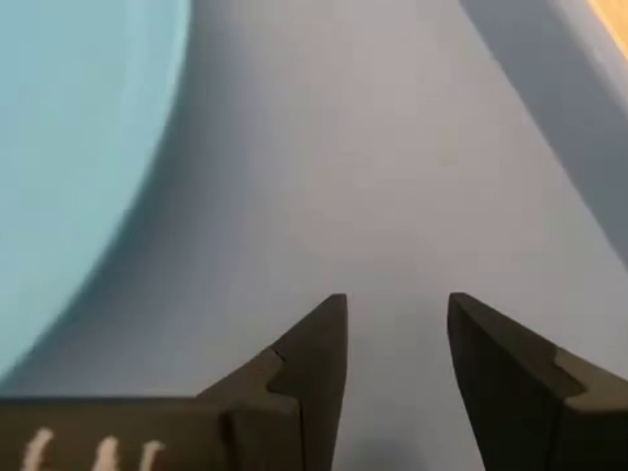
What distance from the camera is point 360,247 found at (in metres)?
0.12

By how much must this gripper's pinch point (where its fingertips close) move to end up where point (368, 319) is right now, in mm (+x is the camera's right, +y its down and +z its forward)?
(-6, 5, 13)

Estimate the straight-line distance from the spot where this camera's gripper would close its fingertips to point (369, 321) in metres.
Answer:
0.01

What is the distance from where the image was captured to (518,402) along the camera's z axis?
0.07m

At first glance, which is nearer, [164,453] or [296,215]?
[164,453]

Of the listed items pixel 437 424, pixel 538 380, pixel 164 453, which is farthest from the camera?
pixel 437 424

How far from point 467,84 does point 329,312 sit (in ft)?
0.29

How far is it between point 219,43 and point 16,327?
0.319 ft

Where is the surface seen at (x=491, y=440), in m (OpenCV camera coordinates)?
(0.034, 0.039, 0.077)

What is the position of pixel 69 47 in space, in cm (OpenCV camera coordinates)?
(-7.1, -5.5, 13.1)

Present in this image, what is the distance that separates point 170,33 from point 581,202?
13.2 cm

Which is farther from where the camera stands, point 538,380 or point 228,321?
point 228,321

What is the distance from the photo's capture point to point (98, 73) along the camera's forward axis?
0.13 metres

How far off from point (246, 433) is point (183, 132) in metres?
0.11

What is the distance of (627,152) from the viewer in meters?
0.12

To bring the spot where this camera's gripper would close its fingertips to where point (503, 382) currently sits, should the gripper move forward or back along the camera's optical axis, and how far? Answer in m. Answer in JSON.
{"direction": "back", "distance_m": 0.036}

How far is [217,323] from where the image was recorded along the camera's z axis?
123mm

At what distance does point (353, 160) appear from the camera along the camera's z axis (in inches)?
5.02

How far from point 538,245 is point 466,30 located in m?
0.07

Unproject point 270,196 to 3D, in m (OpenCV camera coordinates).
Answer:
(-0.013, -0.011, 0.127)

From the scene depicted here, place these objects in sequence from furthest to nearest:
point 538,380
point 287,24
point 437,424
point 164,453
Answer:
point 287,24
point 437,424
point 538,380
point 164,453

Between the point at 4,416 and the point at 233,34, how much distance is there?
12.5cm

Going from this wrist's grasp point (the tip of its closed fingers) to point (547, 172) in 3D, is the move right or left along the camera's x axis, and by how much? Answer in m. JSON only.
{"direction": "right", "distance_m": 0.051}

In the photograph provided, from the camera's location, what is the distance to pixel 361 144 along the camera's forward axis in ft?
0.42

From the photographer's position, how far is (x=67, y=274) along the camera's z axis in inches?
4.59

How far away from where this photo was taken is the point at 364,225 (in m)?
0.12
